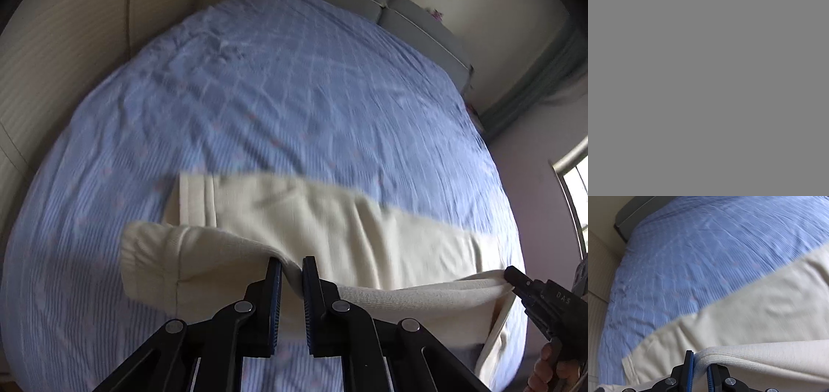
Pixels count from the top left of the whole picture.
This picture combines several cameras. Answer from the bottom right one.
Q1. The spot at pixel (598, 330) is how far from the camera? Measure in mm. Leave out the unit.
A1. 1040

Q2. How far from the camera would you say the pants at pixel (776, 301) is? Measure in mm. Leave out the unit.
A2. 289

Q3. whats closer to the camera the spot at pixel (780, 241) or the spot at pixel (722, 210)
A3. spot at pixel (780, 241)

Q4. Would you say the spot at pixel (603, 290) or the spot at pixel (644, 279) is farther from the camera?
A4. spot at pixel (603, 290)

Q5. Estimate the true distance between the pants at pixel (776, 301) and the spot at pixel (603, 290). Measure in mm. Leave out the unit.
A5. 1727

